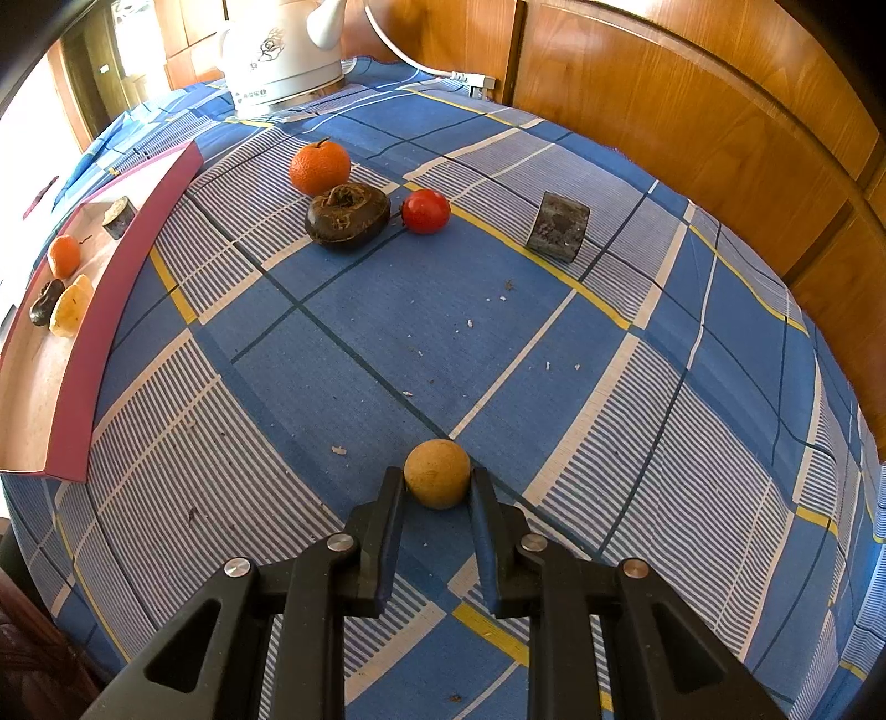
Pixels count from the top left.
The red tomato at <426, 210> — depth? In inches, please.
About 6.4 in.

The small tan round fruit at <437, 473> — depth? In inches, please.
About 4.3 in.

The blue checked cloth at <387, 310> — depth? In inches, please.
About 6.1 in.

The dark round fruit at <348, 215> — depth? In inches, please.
About 6.0 in.

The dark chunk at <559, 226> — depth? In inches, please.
About 6.0 in.

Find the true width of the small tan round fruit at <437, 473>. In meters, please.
About 0.025 m.

